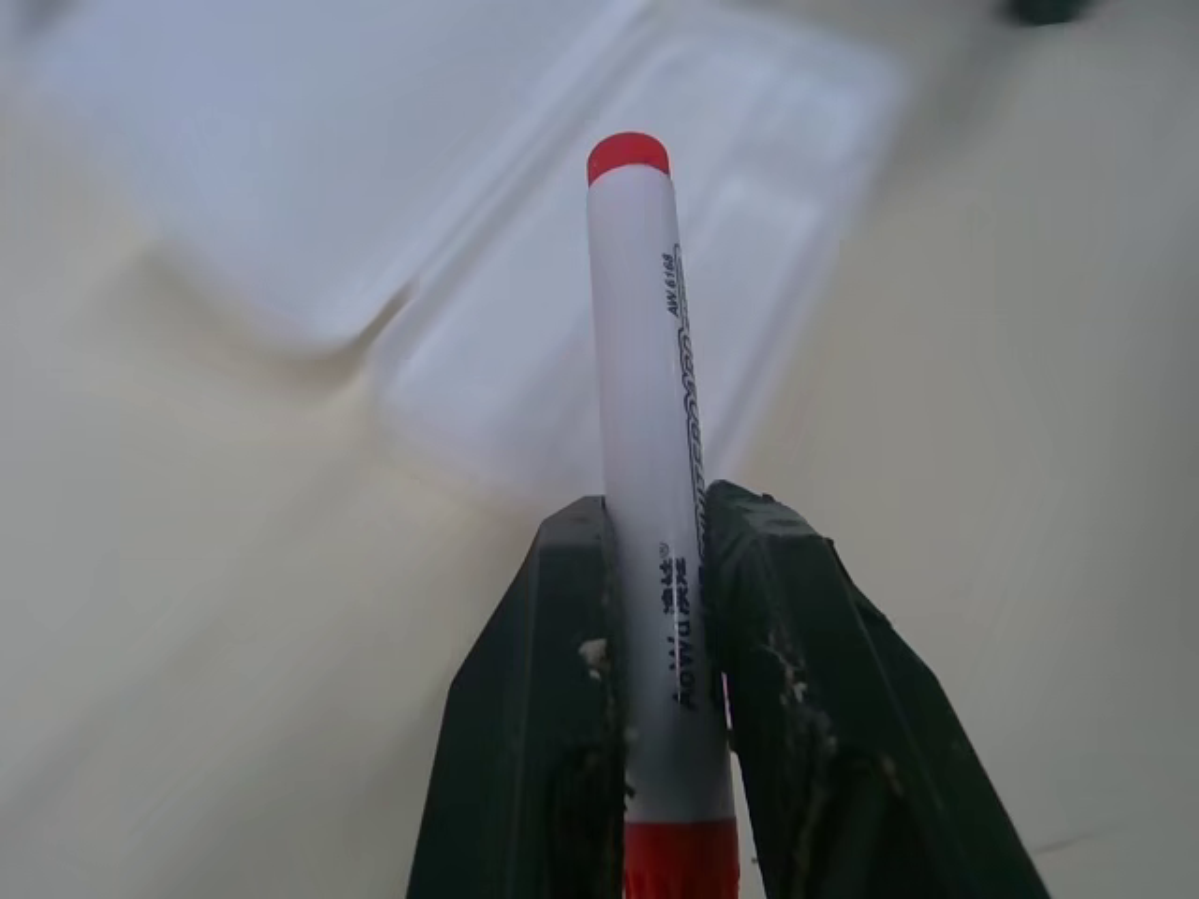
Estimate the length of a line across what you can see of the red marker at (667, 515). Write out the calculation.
True span ~ 1.2 cm
Endpoints: (611, 520), (704, 513)
Span in pixels = sqrt((704 - 611)**2 + (520 - 513)**2) = 93 px
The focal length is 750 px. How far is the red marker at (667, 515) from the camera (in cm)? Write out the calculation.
Depth = focal length * true span / span in pixels = 750 * 1.2 / 93 = 9.7 cm
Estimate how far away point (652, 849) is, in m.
0.080
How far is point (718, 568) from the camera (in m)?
0.086
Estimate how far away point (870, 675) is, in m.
0.063
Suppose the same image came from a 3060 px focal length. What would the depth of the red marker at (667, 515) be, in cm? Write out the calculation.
Depth = focal length * true span / span in pixels = 3060 * 1.2 / 93 = 39.5 cm
